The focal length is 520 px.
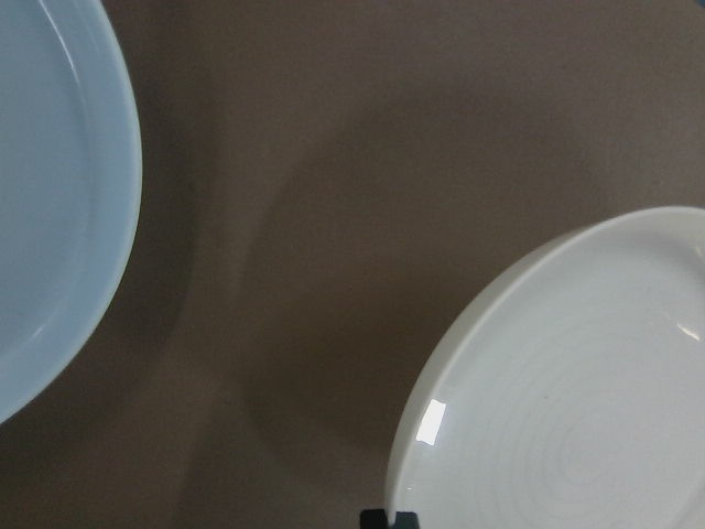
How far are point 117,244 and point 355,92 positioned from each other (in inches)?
3.83

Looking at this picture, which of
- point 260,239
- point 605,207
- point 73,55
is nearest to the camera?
point 73,55

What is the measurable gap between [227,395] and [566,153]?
0.584 ft

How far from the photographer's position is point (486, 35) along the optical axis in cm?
20.4

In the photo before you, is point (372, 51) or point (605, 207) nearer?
point (372, 51)

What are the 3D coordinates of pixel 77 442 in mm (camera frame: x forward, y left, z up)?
(176, 93, -57)

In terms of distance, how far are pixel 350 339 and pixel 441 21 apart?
12.7 cm

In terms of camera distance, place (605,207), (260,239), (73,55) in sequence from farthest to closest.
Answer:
1. (605,207)
2. (260,239)
3. (73,55)

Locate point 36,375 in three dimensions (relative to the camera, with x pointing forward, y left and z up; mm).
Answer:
(155, 95, -30)

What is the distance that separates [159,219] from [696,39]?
0.850ft

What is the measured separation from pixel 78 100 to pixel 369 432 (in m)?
0.163

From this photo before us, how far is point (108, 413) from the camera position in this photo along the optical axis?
0.178 meters

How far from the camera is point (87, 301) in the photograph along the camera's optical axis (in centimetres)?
15.8

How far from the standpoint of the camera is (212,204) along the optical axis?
7.00 inches

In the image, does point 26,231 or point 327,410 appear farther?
point 327,410

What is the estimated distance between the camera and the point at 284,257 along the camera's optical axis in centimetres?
19.2

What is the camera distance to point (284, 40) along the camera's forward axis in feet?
0.573

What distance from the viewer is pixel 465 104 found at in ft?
0.678

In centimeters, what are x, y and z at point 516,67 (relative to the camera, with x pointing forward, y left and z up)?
(21.2, -6.7, 8.5)

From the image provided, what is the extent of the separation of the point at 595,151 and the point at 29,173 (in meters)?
0.226

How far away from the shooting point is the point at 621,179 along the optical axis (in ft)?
0.813

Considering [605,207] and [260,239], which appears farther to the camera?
[605,207]

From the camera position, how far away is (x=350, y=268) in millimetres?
203
